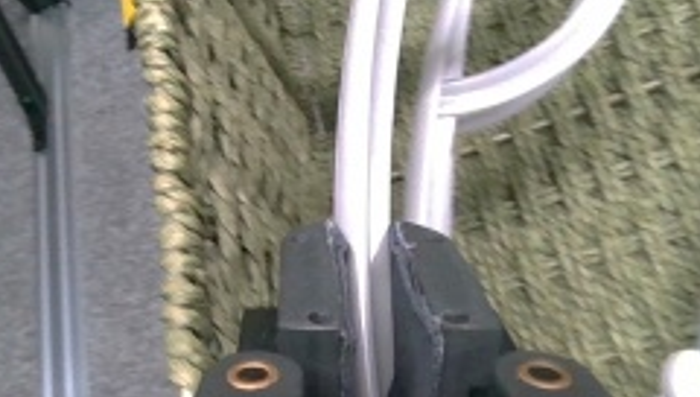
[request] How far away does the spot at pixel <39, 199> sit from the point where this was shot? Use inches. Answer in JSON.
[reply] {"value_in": 43.0}
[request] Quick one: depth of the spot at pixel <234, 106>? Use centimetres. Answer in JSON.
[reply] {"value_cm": 14.1}
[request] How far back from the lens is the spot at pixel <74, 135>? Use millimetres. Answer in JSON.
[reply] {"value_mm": 1129}
